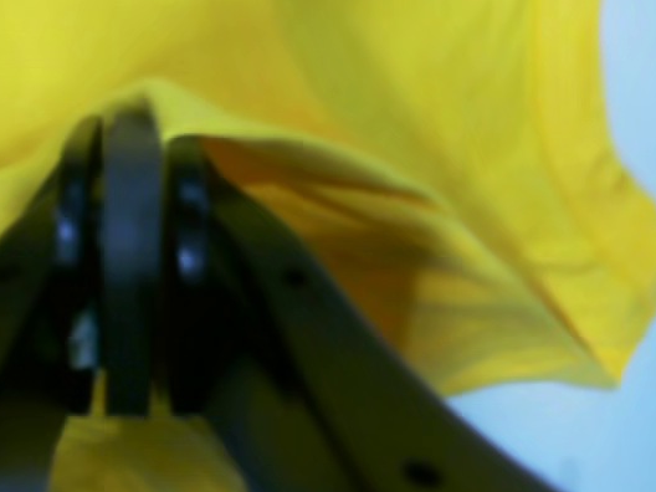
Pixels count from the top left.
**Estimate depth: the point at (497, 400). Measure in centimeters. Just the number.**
20.8

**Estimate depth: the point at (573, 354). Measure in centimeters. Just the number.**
21.2

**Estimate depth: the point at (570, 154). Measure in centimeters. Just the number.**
20.1

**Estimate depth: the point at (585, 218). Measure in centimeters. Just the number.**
20.4

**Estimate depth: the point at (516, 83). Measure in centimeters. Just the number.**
19.6

